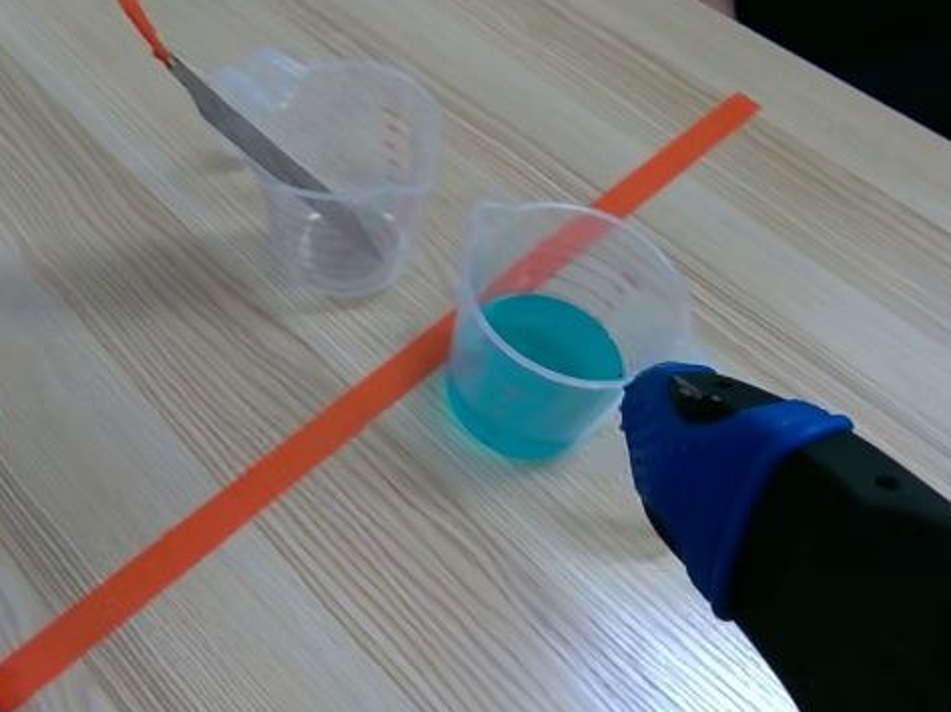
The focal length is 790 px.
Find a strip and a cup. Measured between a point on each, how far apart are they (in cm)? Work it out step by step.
Strip: pixel (193, 538), depth ≈ 35.1 cm
Cup: pixel (572, 301), depth ≈ 36.9 cm
Difference across the image ≈ 20.4 cm
Depth difference = 36.9 - 35.1 = 1.8 cm
Distance = sqrt(difference across the image^2 + depth difference^2) = sqrt(20.4^2 + 1.8^2) = 20.5 cm
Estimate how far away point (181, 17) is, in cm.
53.8
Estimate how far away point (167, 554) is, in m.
0.347
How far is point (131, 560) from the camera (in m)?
0.345
